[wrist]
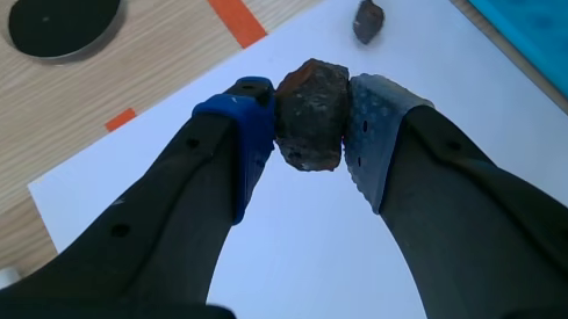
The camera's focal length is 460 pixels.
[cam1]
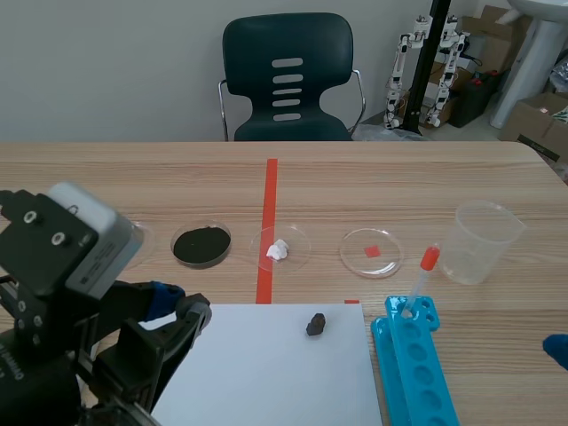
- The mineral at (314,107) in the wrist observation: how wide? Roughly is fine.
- A grasp on the mineral at (314,107) in the wrist observation requires a jaw opening of about 22 millimetres.
